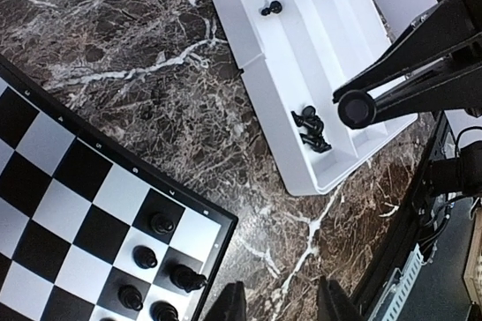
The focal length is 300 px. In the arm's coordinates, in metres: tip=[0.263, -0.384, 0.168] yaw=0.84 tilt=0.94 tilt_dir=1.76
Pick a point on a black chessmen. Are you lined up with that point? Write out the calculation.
Black chessmen: at (163, 313)
Where the gripper would land if lowered vertically: (158, 252)
Gap right in the image ~ 0.001 m
Gap up in the image ~ -0.045 m
Image right, in the arm's axes = (cos(yaw), sin(yaw)) = (cos(0.84), sin(0.84)) = (0.667, 0.745)
Image up, in the arm's axes = (-sin(yaw), cos(yaw)) = (-0.745, 0.667)
Move = gap right * image right + gap up * image up = 0.001 * (0.667, 0.745) + (-0.045) * (-0.745, 0.667) = (0.034, -0.029) m
New position = tip + move = (0.263, -0.384) + (0.034, -0.029) = (0.297, -0.413) m
Length of the move = sqrt(0.034**2 + (-0.029)**2) = 0.045 m
Lined up (within 0.02 m)? 0.045 >= 0.02, so no
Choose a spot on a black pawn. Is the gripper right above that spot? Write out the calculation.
Black pawn: at (144, 256)
Where the gripper would land if lowered vertically: (158, 252)
Gap right in the image ~ -0.011 m
Gap up in the image ~ -0.002 m
Image right, in the arm's axes = (cos(yaw), sin(yaw)) = (cos(0.84), sin(0.84)) = (0.667, 0.745)
Image up, in the arm's axes = (-sin(yaw), cos(yaw)) = (-0.745, 0.667)
Move = gap right * image right + gap up * image up = -0.011 * (0.667, 0.745) + (-0.002) * (-0.745, 0.667) = (-0.006, -0.010) m
New position = tip + move = (0.263, -0.384) + (-0.006, -0.010) = (0.257, -0.394) m
Length of the move = sqrt((-0.006)**2 + (-0.010)**2) = 0.012 m
Lined up (within 0.02 m)? 0.012 < 0.02, so yes
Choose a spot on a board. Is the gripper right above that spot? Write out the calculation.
Board: at (81, 198)
Where the gripper would land if lowered vertically: (158, 252)
Gap right in the image ~ -0.057 m
Gap up in the image ~ 0.034 m
Image right, in the arm's axes = (cos(yaw), sin(yaw)) = (cos(0.84), sin(0.84)) = (0.667, 0.745)
Image up, in the arm's axes = (-sin(yaw), cos(yaw)) = (-0.745, 0.667)
Move = gap right * image right + gap up * image up = -0.057 * (0.667, 0.745) + 0.034 * (-0.745, 0.667) = (-0.063, -0.020) m
New position = tip + move = (0.263, -0.384) + (-0.063, -0.020) = (0.200, -0.404) m
Length of the move = sqrt((-0.063)**2 + (-0.020)**2) = 0.066 m
Lined up (within 0.02 m)? 0.066 >= 0.02, so no
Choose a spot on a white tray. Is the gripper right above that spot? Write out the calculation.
White tray: at (295, 55)
Where the gripper would land if lowered vertically: (158, 252)
Gap right in the image ~ 0.142 m
Gap up in the image ~ 0.208 m
Image right, in the arm's axes = (cos(yaw), sin(yaw)) = (cos(0.84), sin(0.84)) = (0.667, 0.745)
Image up, in the arm's axes = (-sin(yaw), cos(yaw)) = (-0.745, 0.667)
Move = gap right * image right + gap up * image up = 0.142 * (0.667, 0.745) + 0.208 * (-0.745, 0.667) = (-0.060, 0.245) m
New position = tip + move = (0.263, -0.384) + (-0.060, 0.245) = (0.203, -0.139) m
Length of the move = sqrt((-0.060)**2 + 0.245**2) = 0.252 m
Lined up (within 0.02 m)? 0.252 >= 0.02, so no
